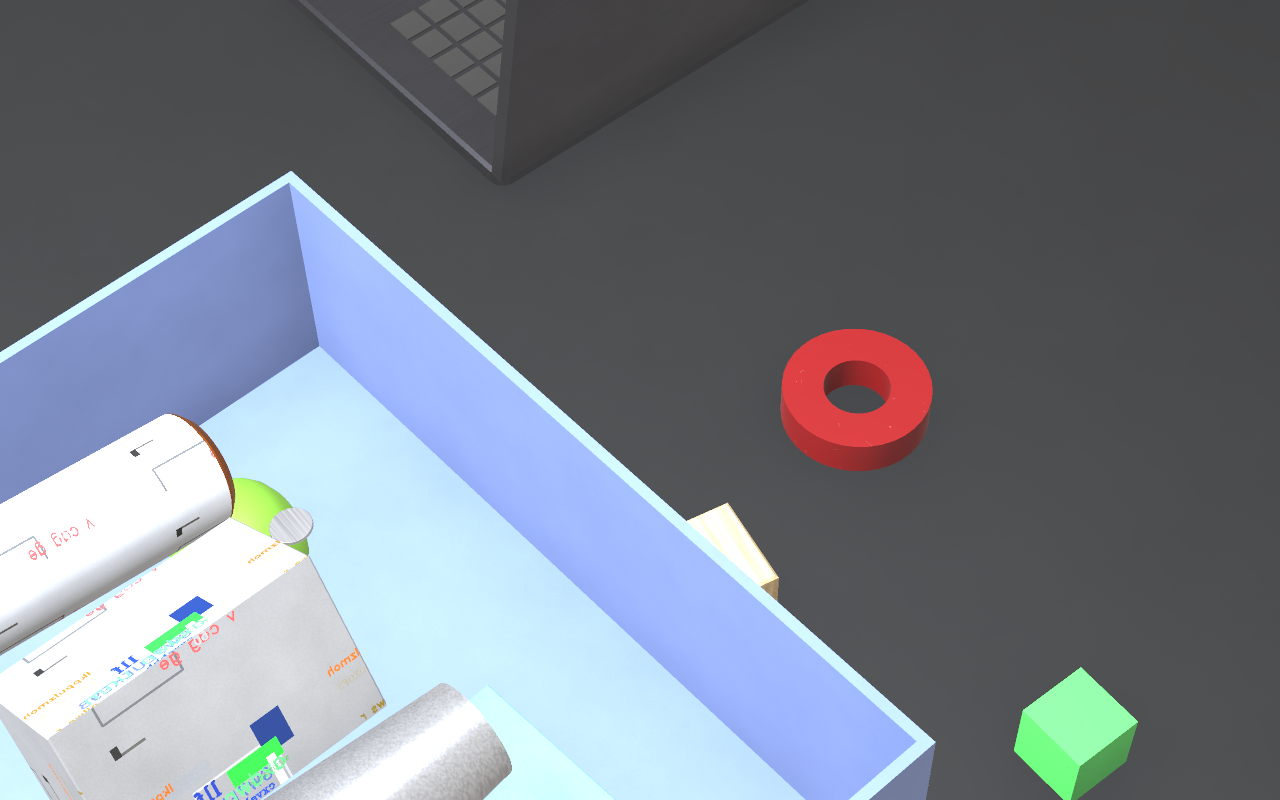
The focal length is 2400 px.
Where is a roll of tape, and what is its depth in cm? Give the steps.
Position in the image: (854, 431)
Endpoints: (781, 400), (931, 400)
Apparent size = 931 - 781 = 150 px
True size ≈ 7.1 cm
Distance from the camera = focal length · true size / apparent size = 2400 · 7.1 / 150 = 113.6 cm
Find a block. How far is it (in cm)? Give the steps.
Position in the image: (1075, 735)
Endpoints: (1037, 773), (1112, 697)
Apparent size = √((1112 - 1037)² + (773 - 697)²) = 107 px
True size ≈ 4.6 cm
Distance from the camera = focal length · true size / apparent size = 2400 · 4.6 / 107 = 103.2 cm
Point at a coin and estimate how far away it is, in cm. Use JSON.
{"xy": [291, 526], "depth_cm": 103.5}
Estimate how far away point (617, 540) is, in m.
1.018
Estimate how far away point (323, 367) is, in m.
1.165
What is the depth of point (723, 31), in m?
1.276
